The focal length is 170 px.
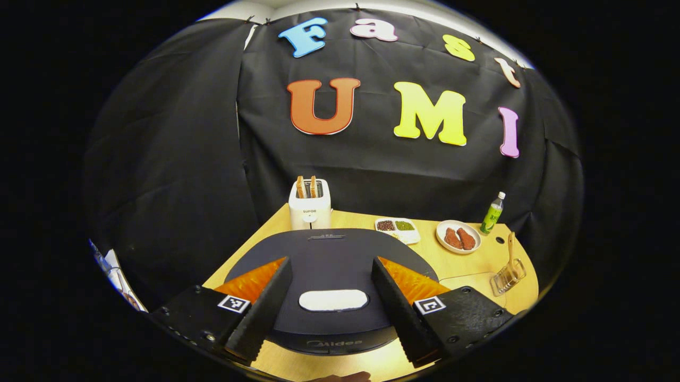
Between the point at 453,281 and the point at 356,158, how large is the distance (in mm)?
597

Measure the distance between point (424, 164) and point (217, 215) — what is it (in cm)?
95.9

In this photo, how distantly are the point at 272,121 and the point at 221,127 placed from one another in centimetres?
24.3

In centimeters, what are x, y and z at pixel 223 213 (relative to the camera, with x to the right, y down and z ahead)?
(-55.3, 11.2, 68.1)

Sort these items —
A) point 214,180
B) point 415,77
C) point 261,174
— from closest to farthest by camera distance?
point 415,77 < point 214,180 < point 261,174

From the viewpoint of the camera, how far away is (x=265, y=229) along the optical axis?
57.8 centimetres

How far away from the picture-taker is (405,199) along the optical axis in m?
0.692

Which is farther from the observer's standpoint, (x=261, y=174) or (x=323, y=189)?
(x=261, y=174)

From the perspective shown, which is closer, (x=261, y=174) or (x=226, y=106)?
(x=226, y=106)

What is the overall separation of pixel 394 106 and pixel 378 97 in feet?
0.241

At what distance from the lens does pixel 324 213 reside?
1.559ft

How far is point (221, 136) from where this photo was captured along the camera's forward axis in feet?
1.911

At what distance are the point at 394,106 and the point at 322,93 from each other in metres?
0.293

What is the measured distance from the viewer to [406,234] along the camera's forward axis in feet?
1.754

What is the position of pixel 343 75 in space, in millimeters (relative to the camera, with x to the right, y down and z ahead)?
(21, -538, 529)

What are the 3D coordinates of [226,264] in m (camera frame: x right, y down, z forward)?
(-0.330, 0.240, 0.375)

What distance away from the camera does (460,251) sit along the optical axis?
1.340ft

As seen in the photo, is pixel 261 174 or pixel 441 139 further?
pixel 261 174

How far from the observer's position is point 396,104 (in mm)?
544

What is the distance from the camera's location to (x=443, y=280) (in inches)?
13.11

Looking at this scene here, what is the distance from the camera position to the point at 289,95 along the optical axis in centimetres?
59.6

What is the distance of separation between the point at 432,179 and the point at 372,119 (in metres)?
0.374

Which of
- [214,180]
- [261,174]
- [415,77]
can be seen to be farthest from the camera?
[261,174]
